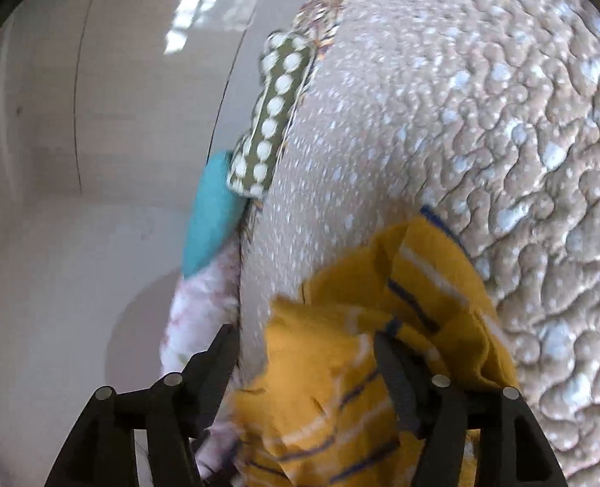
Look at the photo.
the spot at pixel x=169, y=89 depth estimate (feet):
5.0
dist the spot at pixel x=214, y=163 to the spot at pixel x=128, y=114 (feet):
5.7
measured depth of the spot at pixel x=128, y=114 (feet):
5.1
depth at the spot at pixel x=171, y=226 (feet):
7.0
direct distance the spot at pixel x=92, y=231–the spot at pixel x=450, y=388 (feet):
8.3
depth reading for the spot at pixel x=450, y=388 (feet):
0.2
